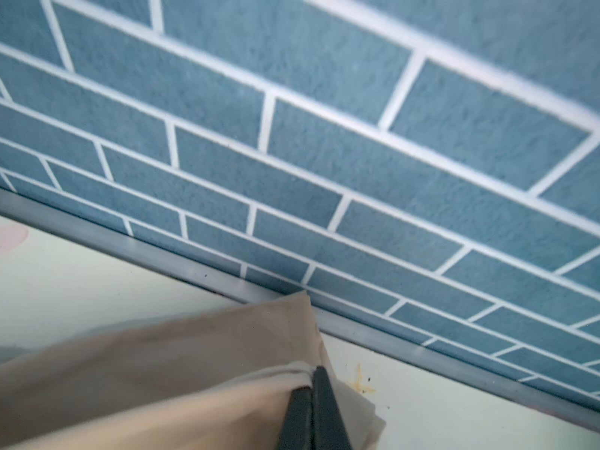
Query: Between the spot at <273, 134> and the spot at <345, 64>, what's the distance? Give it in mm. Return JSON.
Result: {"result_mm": 56}
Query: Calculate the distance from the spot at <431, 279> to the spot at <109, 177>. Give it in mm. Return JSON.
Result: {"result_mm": 286}
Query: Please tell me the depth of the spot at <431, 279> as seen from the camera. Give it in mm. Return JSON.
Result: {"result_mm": 207}
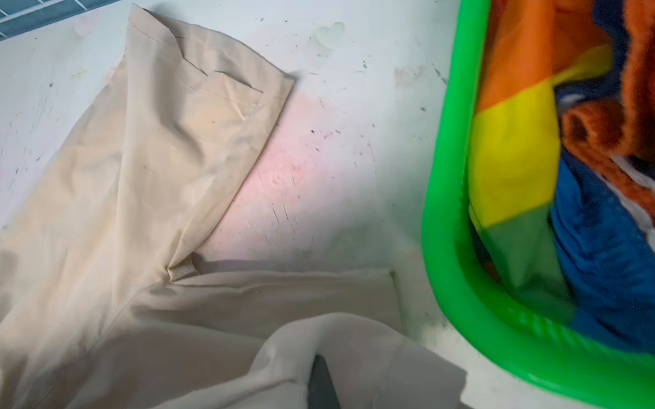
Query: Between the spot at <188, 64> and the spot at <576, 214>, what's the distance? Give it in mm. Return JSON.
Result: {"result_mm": 421}
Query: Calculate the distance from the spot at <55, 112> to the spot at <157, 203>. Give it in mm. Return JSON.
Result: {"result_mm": 275}
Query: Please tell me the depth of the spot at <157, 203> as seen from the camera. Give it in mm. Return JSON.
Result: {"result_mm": 325}
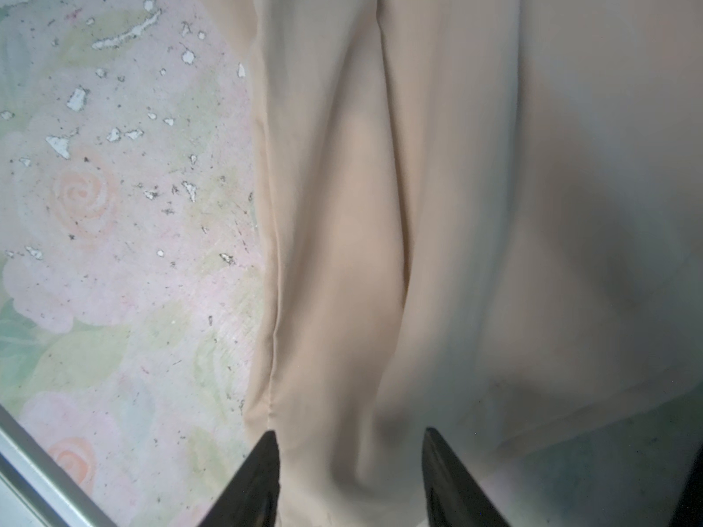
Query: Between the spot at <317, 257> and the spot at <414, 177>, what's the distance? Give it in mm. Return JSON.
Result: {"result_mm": 57}
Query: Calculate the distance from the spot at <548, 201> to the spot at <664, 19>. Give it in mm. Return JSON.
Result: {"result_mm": 89}
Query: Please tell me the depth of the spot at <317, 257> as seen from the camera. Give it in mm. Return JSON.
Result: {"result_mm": 140}
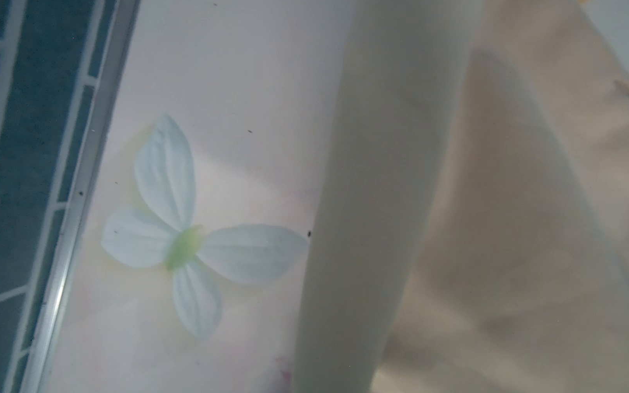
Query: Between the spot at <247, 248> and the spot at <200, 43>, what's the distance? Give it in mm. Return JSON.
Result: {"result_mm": 109}
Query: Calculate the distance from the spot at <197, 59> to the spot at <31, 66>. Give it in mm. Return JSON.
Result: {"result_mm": 104}
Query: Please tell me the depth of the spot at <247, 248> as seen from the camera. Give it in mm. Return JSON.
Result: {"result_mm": 152}
